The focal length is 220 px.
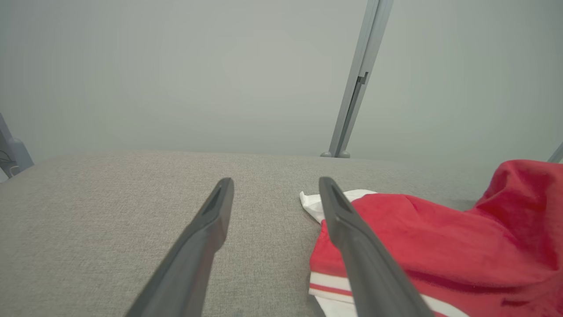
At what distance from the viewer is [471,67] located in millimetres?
655

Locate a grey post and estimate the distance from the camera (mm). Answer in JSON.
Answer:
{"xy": [356, 79], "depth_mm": 639}

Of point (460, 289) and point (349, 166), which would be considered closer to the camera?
point (460, 289)

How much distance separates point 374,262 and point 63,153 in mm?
911

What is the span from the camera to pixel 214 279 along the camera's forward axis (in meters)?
0.19

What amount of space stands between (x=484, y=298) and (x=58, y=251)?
375 millimetres

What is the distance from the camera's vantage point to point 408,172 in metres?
0.42

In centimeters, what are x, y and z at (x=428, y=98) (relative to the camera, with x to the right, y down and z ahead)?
(48.4, -23.2, 69.6)

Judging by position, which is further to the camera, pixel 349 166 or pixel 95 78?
pixel 95 78

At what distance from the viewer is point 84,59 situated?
0.52 m

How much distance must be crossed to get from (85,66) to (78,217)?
51.7 cm

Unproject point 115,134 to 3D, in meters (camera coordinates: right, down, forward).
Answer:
(-0.495, -0.102, 0.628)

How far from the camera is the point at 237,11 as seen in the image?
0.51 meters

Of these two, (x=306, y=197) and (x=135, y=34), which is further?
(x=135, y=34)

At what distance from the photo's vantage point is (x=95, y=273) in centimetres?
17.8

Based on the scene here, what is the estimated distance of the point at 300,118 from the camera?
2.220 ft

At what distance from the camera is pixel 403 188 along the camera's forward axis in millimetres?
354

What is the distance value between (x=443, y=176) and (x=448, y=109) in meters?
0.45
